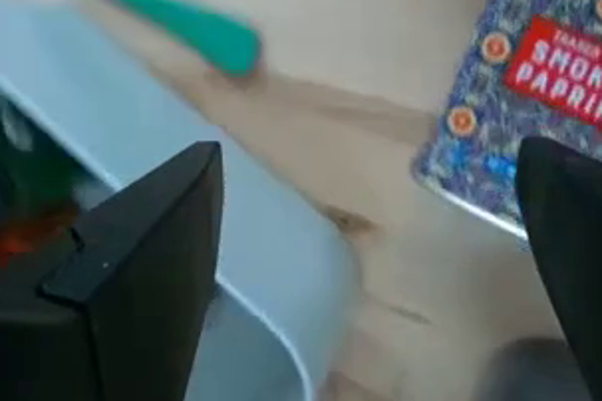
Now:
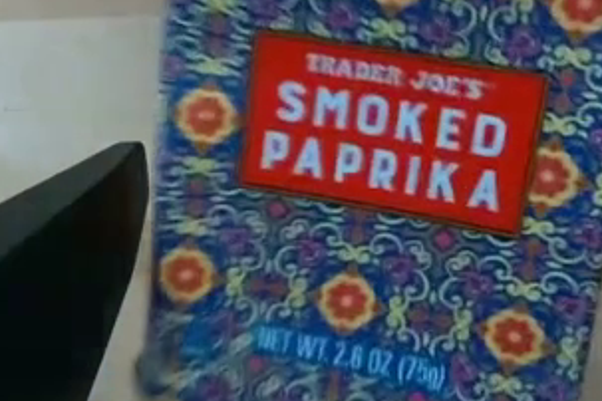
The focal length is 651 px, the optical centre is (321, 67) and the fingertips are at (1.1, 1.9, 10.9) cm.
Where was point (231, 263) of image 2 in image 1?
[486, 121]
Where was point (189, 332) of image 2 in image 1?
[454, 149]
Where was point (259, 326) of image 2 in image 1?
[490, 156]
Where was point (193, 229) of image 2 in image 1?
[473, 100]
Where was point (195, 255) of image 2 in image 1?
[469, 112]
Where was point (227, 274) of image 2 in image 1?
[482, 127]
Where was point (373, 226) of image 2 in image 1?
[562, 121]
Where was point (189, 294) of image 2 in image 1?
[461, 131]
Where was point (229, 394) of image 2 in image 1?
[465, 184]
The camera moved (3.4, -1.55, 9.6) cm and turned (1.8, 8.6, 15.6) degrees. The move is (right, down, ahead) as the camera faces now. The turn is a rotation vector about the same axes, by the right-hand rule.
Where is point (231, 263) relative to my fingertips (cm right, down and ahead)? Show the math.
In image 1: (486, 121)
Lens distortion: small
Corrected for the turn = (486, 121) rotated by (-1.8, -8.6, -15.6) degrees = (397, 107)
Shift in x = 397 - 231 = 166 px
Pixels from centre = 397 - 321 = 76 px
Depth = (focal length · move right - pixels from centre · move ahead) / shift = (651 · 3.4 - 76 · 9.6) / 166 = (2213.4 - 729.6) / 166 = 1483.8 / 166 = 8.9 cm
Right of the camera = (x - centre x) · depth / focal length = (231 - 321) · 8.9 / 651 = -1.2 cm
Down from the camera = (y - centre y) · depth / focal length = (263 - 67) · 8.9 / 651 = 2.7 cm
From the fingertips = (right, down, depth) - fingertips = (-1.2, 2.7, 8.9) - (1.1, 1.9, 10.9) = (-2.3, 0.8, -2.0) cm
Is that point where the fingertips would close? maybe
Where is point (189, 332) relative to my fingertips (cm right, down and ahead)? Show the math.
In image 1: (454, 149)
Lens distortion: small
Corrected for the turn = (454, 149) rotated by (-1.8, -8.6, -15.6) degrees = (375, 143)
Shift in y = 143 - 332 = -189 px
Pixels from centre = 143 - 67 = 76 px
Depth = (focal length · move down - pixels from centre · move ahead) / shift = (651 · (-1.55) - 76 · 9.6) / (-189) = (-1009.05 - 729.6) / (-189) = -1738.65 / (-189) = 9.2 cm
Right of the camera = (x - centre x) · depth / focal length = (189 - 321) · 9.2 / 651 = -1.9 cm
Down from the camera = (y - centre y) · depth / focal length = (332 - 67) · 9.2 / 651 = 3.7 cm
From the fingertips = (right, down, depth) - fingertips = (-1.9, 3.7, 9.2) - (1.1, 1.9, 10.9) = (-3.0, 1.8, -1.7) cm
Is that point where the fingertips would close? maybe
